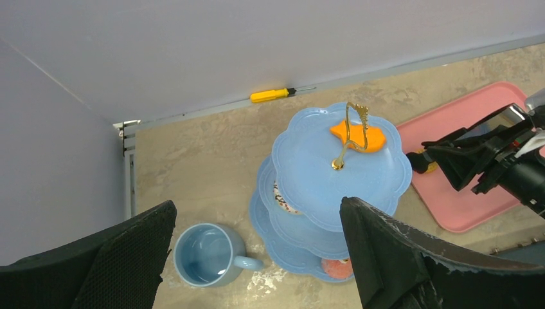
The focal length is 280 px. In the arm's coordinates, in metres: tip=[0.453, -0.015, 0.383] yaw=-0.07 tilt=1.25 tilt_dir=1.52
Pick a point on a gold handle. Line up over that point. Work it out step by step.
Gold handle: at (337, 163)
Where the gripper would land: (284, 255)
Gap right in the picture ~ 0.068 m
Gap up in the picture ~ 0.085 m
Picture right, in the arm's axes = (cos(yaw), sin(yaw)) = (cos(-0.07), sin(-0.07)) = (0.998, -0.070)
Picture up, in the arm's axes = (-sin(yaw), cos(yaw)) = (0.070, 0.998)
Move = gap right * picture right + gap up * picture up = 0.068 * (0.998, -0.070) + 0.085 * (0.070, 0.998) = (0.074, 0.080) m
Goal = tip + move = (0.453, -0.015) + (0.074, 0.080) = (0.527, 0.065) m
Distance to move = sqrt(0.074**2 + 0.080**2) = 0.109 m
Lined up before moving (within 0.02 m)? 0.109 >= 0.02, so no
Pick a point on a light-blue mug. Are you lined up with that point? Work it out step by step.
Light-blue mug: at (211, 260)
Where the gripper would land: (284, 255)
Gap right in the picture ~ -0.125 m
Gap up in the picture ~ -0.007 m
Picture right, in the arm's axes = (cos(yaw), sin(yaw)) = (cos(-0.07), sin(-0.07)) = (0.998, -0.070)
Picture up, in the arm's axes = (-sin(yaw), cos(yaw)) = (0.070, 0.998)
Move = gap right * picture right + gap up * picture up = -0.125 * (0.998, -0.070) + (-0.007) * (0.070, 0.998) = (-0.125, 0.002) m
Goal = tip + move = (0.453, -0.015) + (-0.125, 0.002) = (0.328, -0.013) m
Distance to move = sqrt((-0.125)**2 + 0.002**2) = 0.125 m
Lined up (within 0.02 m)? 0.125 >= 0.02, so no
